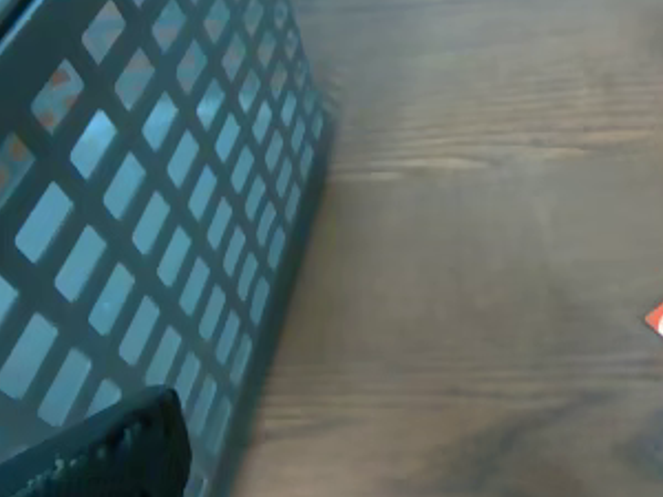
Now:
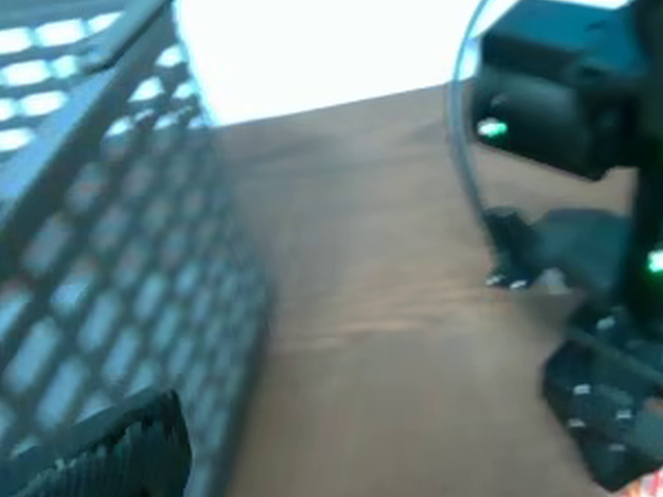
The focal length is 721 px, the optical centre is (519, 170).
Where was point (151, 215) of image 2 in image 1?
[211, 21]
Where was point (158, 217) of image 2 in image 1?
[218, 25]
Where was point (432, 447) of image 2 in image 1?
[488, 282]
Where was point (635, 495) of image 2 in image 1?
out of view
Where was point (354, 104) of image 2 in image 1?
out of view
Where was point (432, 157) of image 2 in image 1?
out of view
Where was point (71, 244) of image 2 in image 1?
[129, 37]
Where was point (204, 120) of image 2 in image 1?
out of view
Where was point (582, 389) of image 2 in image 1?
moved
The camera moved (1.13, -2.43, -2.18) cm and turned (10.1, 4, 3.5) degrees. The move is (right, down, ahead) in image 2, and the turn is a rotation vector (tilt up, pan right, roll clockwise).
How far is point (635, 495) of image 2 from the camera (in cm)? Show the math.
Same point in image 1: out of view, so can't triangulate
Depth by eye ≈ 40.0 cm
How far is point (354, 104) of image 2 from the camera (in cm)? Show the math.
Same point in image 1: out of view, so can't triangulate
Depth by eye ≈ 79.2 cm
